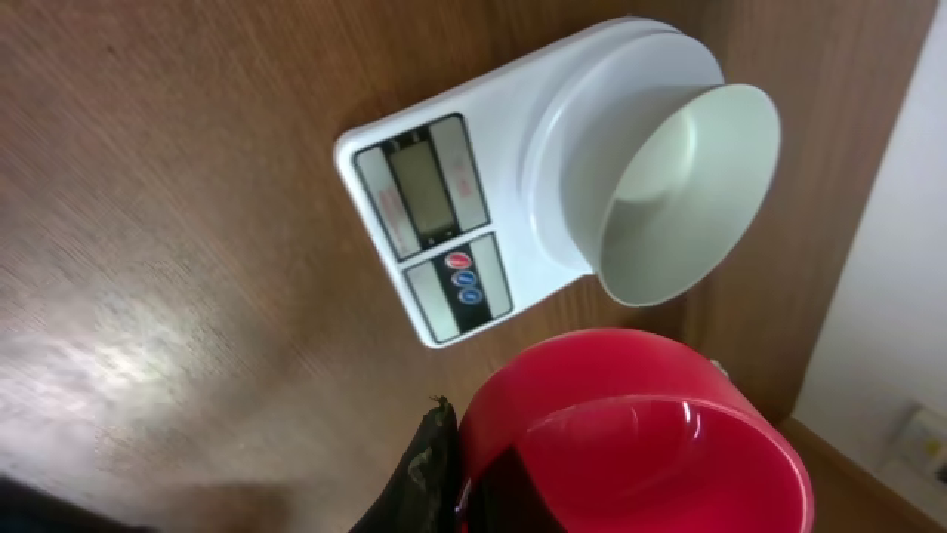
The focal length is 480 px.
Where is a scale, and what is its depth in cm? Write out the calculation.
Position in the image: (583, 168)
Opposite edges: (385, 268), (771, 102)
Size in pixels = √((771 − 385)² + (268 − 102)²) = 420 px
Real size ≈ 20.6 cm
Depth = focal length × real size ÷ size in pixels = 480 × 20.6 ÷ 420 = 23.5 cm
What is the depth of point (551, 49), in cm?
23.5
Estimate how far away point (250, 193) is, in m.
0.219
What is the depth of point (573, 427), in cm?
10.1
